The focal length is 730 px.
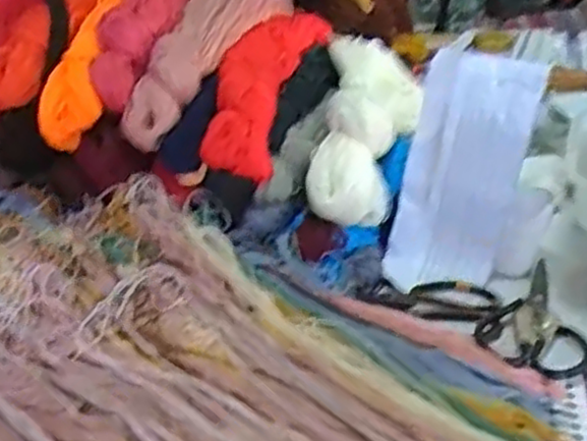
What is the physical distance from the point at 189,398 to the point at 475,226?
0.390 metres

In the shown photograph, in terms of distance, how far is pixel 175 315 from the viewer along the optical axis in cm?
74.4

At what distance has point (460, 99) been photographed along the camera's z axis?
826mm

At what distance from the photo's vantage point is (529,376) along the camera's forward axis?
713 millimetres

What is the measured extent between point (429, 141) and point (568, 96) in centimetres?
47.0

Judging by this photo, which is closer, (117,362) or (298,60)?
(117,362)

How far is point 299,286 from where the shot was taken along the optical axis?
78.6 centimetres

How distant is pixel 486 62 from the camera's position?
80.9 cm

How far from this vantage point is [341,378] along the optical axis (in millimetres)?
678

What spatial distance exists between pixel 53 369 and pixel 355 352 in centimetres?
30.6

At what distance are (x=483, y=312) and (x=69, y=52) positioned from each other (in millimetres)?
542

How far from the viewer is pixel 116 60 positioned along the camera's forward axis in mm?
825

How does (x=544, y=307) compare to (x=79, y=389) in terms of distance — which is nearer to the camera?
(x=79, y=389)

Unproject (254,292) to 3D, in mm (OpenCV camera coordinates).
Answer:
(-41, 76, 755)

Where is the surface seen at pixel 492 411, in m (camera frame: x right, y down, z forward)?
(0.180, 0.175, 0.668)

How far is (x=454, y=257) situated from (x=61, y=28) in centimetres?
53.7

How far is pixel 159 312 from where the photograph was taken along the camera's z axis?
0.744m

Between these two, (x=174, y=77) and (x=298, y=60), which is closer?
(x=174, y=77)

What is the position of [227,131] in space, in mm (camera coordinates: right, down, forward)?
(-73, -93, 793)

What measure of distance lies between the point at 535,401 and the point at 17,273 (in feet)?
1.832

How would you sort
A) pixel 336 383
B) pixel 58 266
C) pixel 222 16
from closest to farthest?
1. pixel 336 383
2. pixel 58 266
3. pixel 222 16

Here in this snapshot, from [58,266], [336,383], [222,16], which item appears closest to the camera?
[336,383]

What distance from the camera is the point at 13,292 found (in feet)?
2.567
